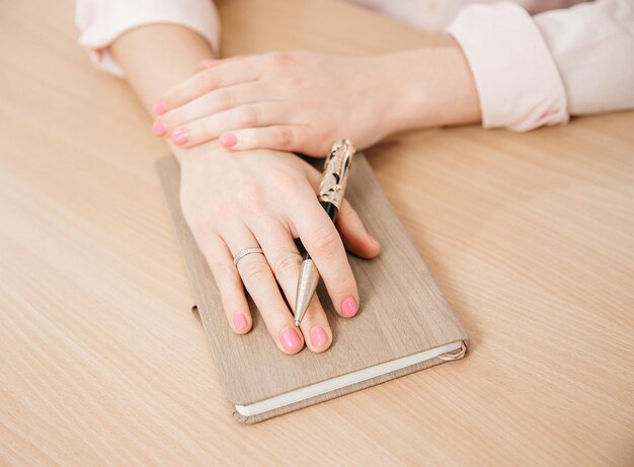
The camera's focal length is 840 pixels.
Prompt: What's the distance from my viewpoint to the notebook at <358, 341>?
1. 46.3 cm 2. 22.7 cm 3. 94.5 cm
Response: 1. 46.3 cm

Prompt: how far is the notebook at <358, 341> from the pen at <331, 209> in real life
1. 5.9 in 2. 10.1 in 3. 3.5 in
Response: 3. 3.5 in

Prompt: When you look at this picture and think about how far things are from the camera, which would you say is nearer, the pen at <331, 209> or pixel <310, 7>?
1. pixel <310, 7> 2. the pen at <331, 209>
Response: 2. the pen at <331, 209>

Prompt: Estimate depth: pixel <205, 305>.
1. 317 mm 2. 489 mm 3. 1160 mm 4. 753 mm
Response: 2. 489 mm

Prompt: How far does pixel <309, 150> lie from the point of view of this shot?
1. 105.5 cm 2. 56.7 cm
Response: 2. 56.7 cm

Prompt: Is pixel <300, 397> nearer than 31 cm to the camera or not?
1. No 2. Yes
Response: 1. No

